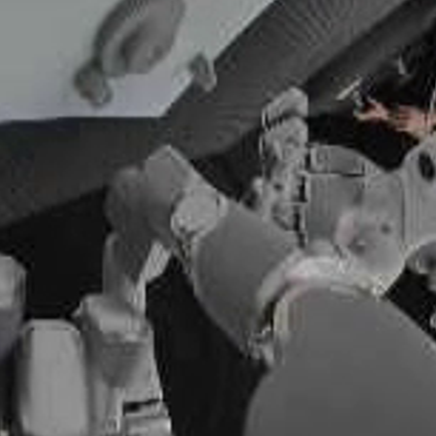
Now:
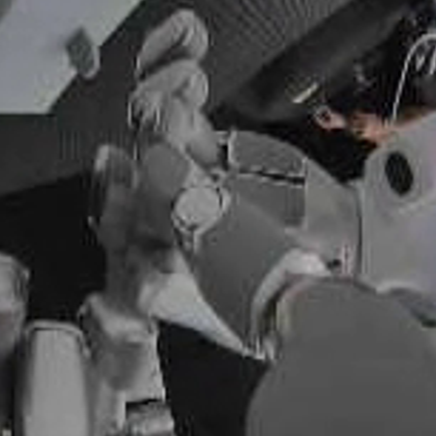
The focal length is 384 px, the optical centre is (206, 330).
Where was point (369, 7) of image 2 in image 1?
[409, 5]
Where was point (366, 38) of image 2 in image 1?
[408, 34]
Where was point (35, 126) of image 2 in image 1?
[150, 128]
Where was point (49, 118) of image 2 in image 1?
[162, 121]
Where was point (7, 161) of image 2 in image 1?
[122, 156]
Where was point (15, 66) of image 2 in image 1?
[153, 81]
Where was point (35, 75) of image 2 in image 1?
[164, 88]
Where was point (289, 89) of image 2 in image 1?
[335, 84]
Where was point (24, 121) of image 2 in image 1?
[143, 123]
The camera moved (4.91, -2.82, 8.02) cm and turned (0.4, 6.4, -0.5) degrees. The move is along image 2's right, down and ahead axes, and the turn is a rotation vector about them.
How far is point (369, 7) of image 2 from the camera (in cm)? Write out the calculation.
Match in image 1: (409, 5)
Lens distortion: too large to triangulate
Depth by eye ≈ 106.3 cm
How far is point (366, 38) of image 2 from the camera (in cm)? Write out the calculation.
Match in image 1: (408, 34)
Lens distortion: too large to triangulate
Depth by eye ≈ 115.2 cm
